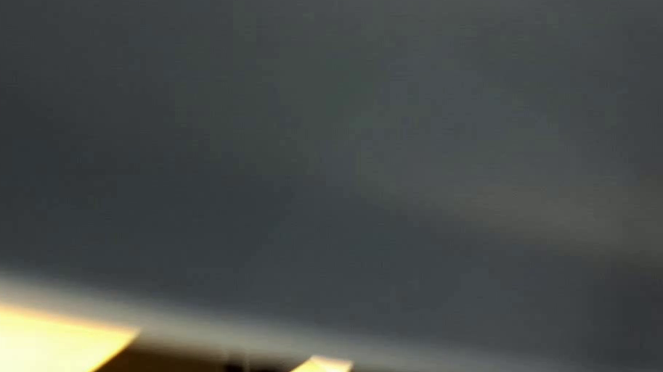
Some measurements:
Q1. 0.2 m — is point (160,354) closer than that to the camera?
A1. Yes.

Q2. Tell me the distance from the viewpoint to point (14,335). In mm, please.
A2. 208 mm.

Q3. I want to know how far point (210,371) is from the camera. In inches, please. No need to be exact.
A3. 4 in.

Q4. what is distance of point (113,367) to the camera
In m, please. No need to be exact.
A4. 0.09 m.

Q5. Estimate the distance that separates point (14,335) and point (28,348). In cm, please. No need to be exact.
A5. 1 cm.

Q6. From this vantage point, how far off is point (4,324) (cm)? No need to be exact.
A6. 20 cm.

